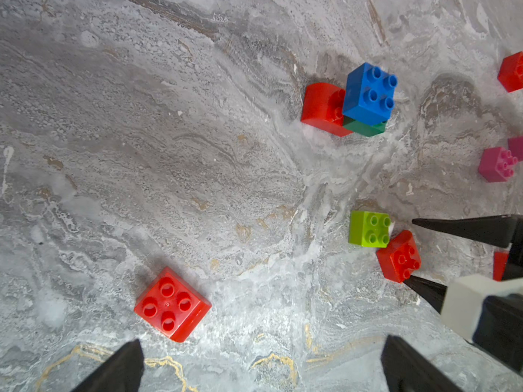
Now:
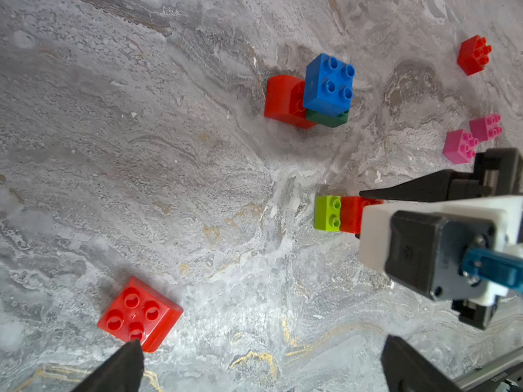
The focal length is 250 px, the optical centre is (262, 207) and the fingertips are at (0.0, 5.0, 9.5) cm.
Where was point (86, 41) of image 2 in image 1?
[143, 42]
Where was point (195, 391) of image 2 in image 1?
[216, 386]
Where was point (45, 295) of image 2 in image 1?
[87, 277]
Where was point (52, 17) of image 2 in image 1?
[115, 20]
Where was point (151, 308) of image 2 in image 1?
[184, 299]
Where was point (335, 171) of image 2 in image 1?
[367, 181]
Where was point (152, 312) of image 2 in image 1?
[184, 303]
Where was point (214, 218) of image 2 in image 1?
[246, 218]
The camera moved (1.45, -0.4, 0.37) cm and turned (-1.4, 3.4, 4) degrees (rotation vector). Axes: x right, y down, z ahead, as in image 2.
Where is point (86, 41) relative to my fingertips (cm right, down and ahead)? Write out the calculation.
Match in image 1: (143, 42)
Lens distortion: small
Without the rotation = (143, 42) rotated by (1.4, -3.4, -4) degrees = (110, 37)
Parallax in x = 110 - 86 = 24 px
Pixels from centre = 110 - 262 = -152 px
Depth = (focal length * move right - pixels from centre * move ahead) / parallax = (250 * 1.45 - (-152) * 0.37) / 24 = (362.5 - (-56.24)) / 24 = 418.74 / 24 = 17.4 cm
Right of the camera ≈ -12.3 cm
Down from the camera ≈ -10.9 cm
Offset = (right, down, depth) - fingertips = (-12.3, -10.9, 17.4) - (0.0, 5.0, 9.5) = (-12.3, -15.9, 7.9) cm
Between the fingers? no
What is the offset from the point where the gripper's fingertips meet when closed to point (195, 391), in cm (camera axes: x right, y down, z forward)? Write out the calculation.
Match in image 1: (216, 386)
Lens distortion: small
Without the rotation = (216, 386) rotated by (1.4, -3.4, -4) degrees = (214, 382)
Parallax in x = 214 - 195 = 19 px
Pixels from centre = 214 - 262 = -48 px
Depth = (focal length * move right - pixels from centre * move ahead) / parallax = (250 * 1.45 - (-48) * 0.37) / 19 = (362.5 - (-17.76)) / 19 = 380.26 / 19 = 20.0 cm
Right of the camera ≈ -5.4 cm
Down from the camera ≈ 13.8 cm
Offset = (right, down, depth) - fingertips = (-5.4, 13.8, 20.0) - (0.0, 5.0, 9.5) = (-5.4, 8.8, 10.5) cm
Between the fingers? no
